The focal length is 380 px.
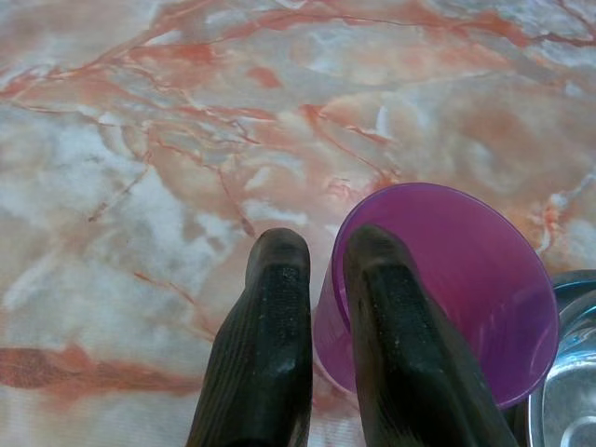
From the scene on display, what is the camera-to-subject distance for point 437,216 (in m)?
0.134

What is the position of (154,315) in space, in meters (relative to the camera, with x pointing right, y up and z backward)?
(-0.072, -0.047, -0.186)

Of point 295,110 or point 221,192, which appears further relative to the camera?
point 295,110

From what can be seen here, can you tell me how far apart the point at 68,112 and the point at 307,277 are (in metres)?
0.237

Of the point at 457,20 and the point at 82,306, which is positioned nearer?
the point at 82,306

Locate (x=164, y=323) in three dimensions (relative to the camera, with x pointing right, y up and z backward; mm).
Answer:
(-66, -50, -185)

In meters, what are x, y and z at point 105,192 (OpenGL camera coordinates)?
(-0.111, 0.017, -0.217)

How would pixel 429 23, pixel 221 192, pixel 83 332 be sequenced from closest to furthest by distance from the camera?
pixel 83 332, pixel 221 192, pixel 429 23

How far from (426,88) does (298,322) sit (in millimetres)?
295

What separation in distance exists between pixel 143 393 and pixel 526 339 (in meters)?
0.155

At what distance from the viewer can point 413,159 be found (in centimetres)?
26.8

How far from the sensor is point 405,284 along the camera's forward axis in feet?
0.228

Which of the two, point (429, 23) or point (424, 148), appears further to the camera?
point (429, 23)

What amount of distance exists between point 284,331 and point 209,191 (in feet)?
0.568

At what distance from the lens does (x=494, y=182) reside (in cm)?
26.9

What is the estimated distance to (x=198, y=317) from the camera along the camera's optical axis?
7.43 inches

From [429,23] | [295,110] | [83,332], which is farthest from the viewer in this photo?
[429,23]

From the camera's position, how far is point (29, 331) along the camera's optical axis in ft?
0.571

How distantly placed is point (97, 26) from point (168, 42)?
5.5 cm

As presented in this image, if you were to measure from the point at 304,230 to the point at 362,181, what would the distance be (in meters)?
0.057

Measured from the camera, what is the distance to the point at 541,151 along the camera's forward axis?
11.62 inches

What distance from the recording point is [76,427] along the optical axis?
6.22 inches

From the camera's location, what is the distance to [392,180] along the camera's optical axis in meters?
0.255
